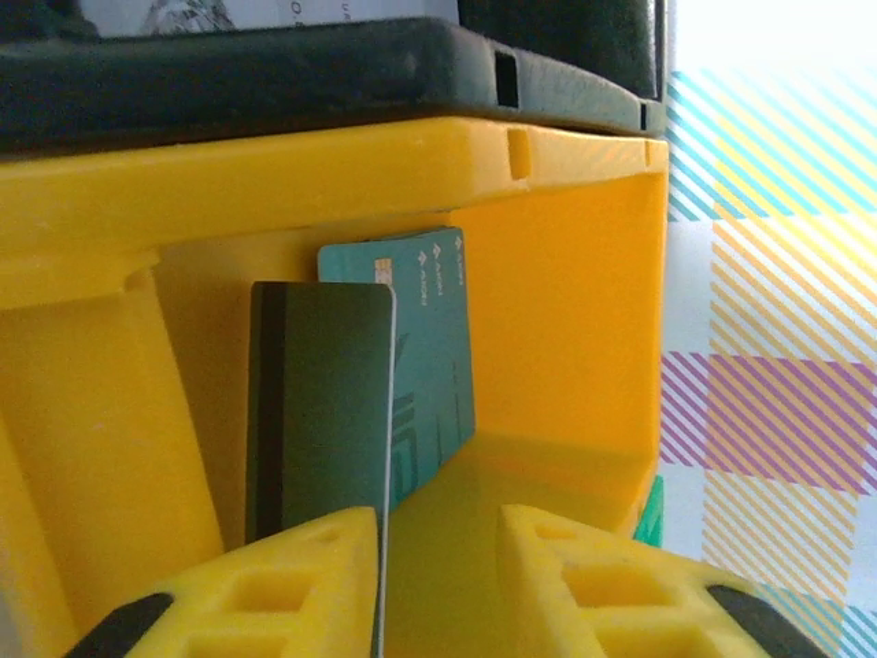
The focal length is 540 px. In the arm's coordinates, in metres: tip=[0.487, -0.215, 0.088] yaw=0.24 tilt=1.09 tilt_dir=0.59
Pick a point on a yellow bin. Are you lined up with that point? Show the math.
Yellow bin: at (134, 252)
Going straight down, the gripper lands at: (274, 488)
Offset right in the image ≈ -0.039 m
Offset up in the image ≈ 0.049 m
Image right, in the arm's axes = (cos(yaw), sin(yaw)) = (cos(0.24), sin(0.24)) = (0.971, 0.238)
Image up, in the arm's axes = (-sin(yaw), cos(yaw)) = (-0.238, 0.971)
Move = offset right · image right + offset up · image up = -0.039 · (0.971, 0.238) + 0.049 · (-0.238, 0.971) = (-0.050, 0.038) m
New position = tip + move = (0.487, -0.215) + (-0.050, 0.038) = (0.437, -0.177) m
Length of the move = √((-0.050)² + 0.038²) = 0.063 m
Lined up (within 0.02 m)? 0.063 ≥ 0.02, so no
